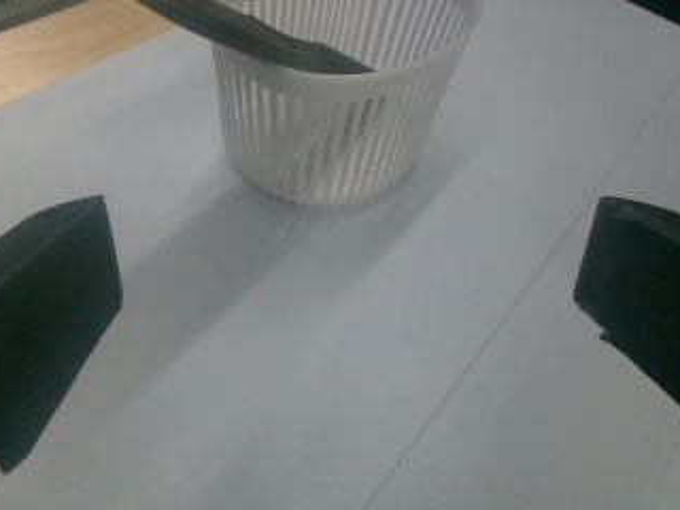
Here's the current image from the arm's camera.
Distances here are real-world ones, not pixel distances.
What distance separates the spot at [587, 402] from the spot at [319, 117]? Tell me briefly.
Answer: 18.3cm
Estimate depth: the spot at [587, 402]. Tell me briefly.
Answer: About 22.5cm from the camera.
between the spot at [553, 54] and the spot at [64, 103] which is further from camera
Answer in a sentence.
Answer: I'd go with the spot at [553, 54].
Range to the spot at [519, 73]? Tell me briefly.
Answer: Looks like 36.4cm.
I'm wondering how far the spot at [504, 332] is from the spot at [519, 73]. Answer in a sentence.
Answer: The distance is about 22.7cm.
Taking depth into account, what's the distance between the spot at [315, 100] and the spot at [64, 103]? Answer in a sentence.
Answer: It comes to 18.5cm.
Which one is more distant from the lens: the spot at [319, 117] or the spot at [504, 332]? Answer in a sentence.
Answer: It would be the spot at [504, 332].
